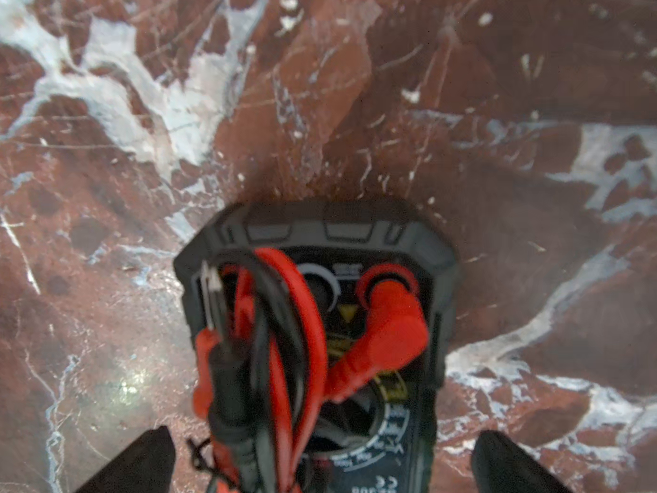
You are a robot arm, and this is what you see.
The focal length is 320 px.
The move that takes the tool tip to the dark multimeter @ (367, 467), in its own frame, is 0.013 m to the right, 0.005 m down and 0.003 m back.
